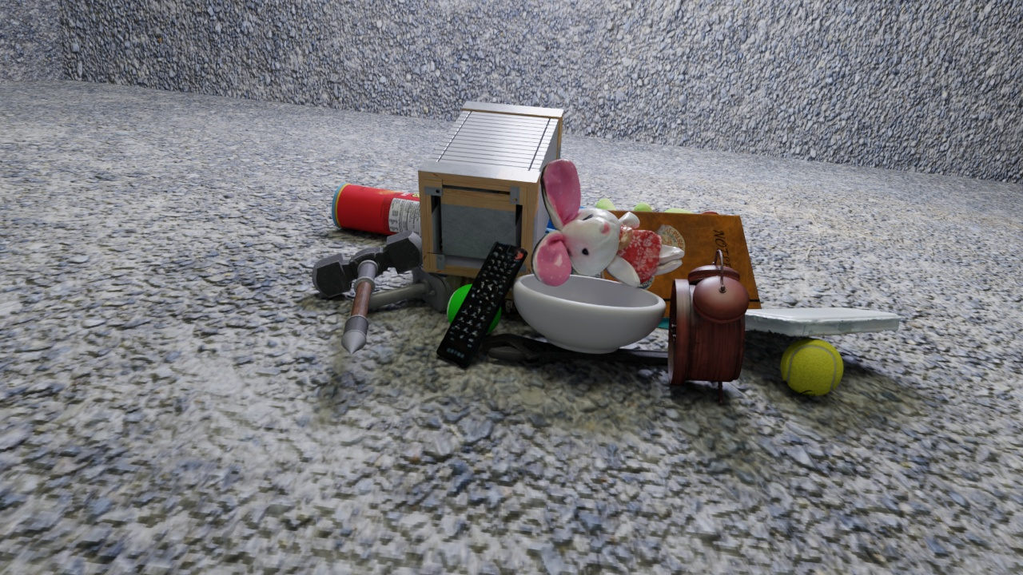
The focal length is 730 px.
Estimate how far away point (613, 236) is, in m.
0.829
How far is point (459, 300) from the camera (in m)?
0.849
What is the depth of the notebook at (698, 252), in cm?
102.6
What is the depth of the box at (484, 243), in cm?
111.2
